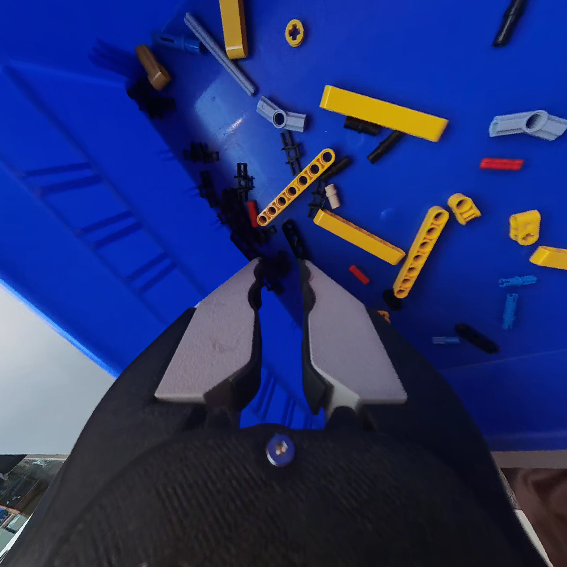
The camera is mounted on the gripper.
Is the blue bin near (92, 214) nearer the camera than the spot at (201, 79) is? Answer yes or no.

Yes.

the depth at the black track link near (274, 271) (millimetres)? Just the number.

169

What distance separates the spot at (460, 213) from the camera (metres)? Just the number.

0.118

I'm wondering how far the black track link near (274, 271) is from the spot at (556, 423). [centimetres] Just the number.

18.2

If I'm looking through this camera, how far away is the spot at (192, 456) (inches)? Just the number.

1.9

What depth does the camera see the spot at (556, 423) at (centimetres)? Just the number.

13.0

